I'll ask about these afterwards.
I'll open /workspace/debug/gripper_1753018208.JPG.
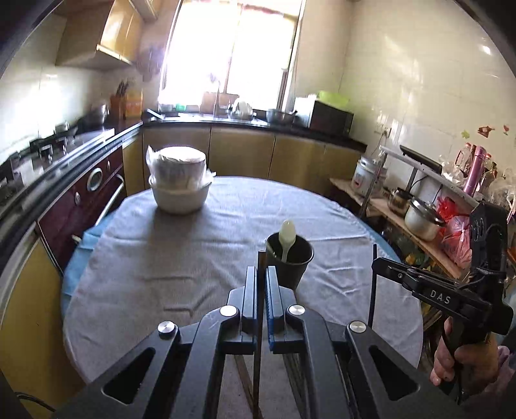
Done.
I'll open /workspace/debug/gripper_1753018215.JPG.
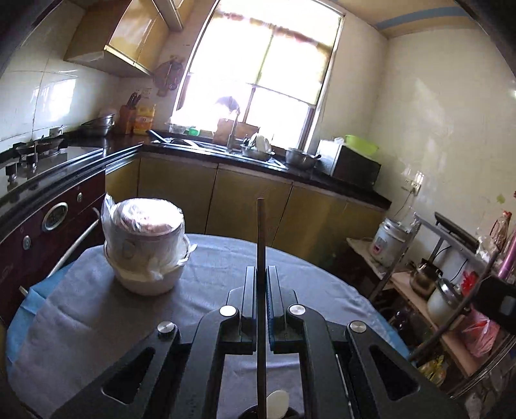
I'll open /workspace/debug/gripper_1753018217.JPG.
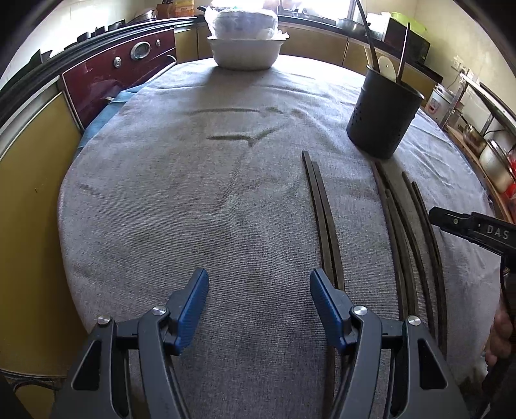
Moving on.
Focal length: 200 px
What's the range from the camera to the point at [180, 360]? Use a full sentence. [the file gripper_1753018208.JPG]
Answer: As far as I can tell, the point at [180, 360] is 60 mm from the camera.
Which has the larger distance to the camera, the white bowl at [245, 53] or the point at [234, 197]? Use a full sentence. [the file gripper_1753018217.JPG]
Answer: Given the white bowl at [245, 53] and the point at [234, 197], the farther one from the lens is the white bowl at [245, 53].
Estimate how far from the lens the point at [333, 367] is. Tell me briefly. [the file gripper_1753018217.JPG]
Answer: The point at [333, 367] is at a depth of 98 mm.
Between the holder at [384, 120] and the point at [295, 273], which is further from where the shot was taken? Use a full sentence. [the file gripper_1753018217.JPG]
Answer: Of the pair the point at [295, 273] and the holder at [384, 120], the one farther out is the holder at [384, 120].
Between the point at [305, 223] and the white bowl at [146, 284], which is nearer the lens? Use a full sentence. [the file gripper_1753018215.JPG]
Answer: The nearer to the camera, of the white bowl at [146, 284] and the point at [305, 223], is the white bowl at [146, 284].
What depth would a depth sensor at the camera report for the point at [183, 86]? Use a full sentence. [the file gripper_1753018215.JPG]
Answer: The z-distance from the camera to the point at [183, 86] is 1224 mm.
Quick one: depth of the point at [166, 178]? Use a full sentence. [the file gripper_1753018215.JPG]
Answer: The z-distance from the camera to the point at [166, 178] is 949 mm.
